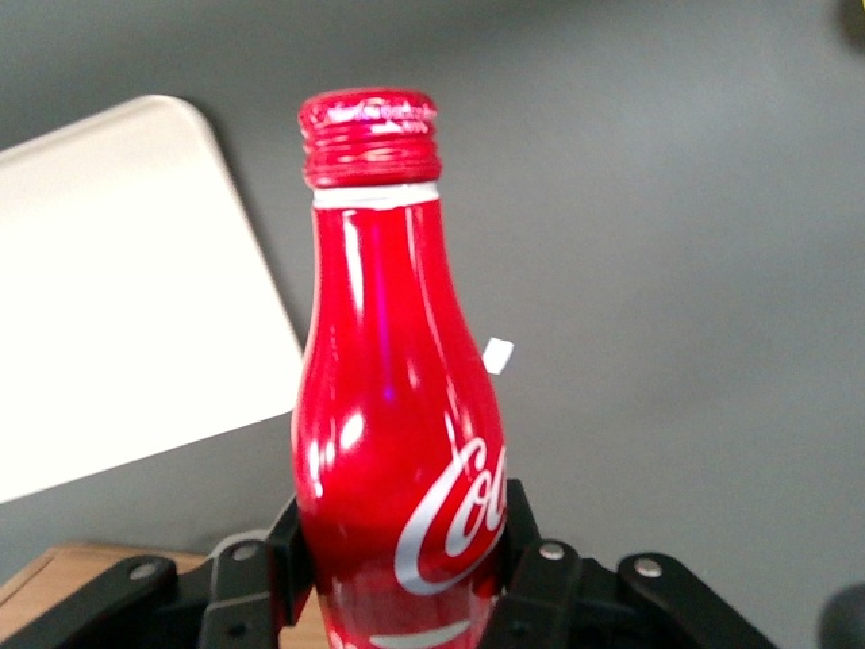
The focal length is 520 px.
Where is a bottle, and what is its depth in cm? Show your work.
Location: (398, 440)
Endpoints: (304, 368), (483, 368)
Size in the image = 483 - 304 = 179 px
True size ≈ 3.7 cm
Distance from the camera = focal length * true size / size in the image = 520 * 3.7 / 179 = 10.7 cm
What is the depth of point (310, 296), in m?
0.430
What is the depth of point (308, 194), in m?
0.410
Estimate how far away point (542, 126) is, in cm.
39.3
